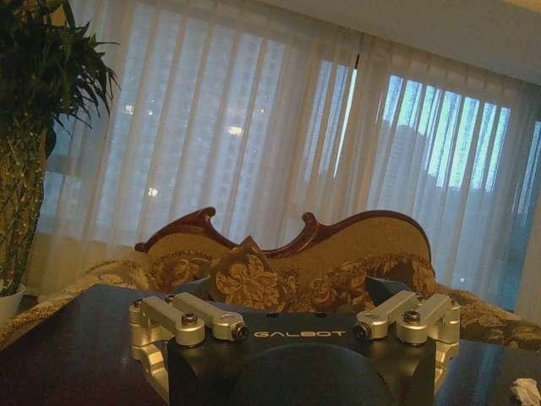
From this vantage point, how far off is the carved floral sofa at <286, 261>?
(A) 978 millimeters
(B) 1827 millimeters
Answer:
B
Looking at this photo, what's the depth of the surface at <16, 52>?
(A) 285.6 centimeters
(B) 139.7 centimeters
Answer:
B
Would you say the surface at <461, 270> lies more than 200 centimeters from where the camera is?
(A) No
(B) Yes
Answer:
B
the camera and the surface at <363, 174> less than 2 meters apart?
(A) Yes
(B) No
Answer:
B
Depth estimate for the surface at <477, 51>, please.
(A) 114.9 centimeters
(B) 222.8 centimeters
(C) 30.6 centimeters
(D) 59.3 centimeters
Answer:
B
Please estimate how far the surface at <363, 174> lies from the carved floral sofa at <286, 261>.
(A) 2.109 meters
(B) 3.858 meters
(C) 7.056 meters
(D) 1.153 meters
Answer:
D
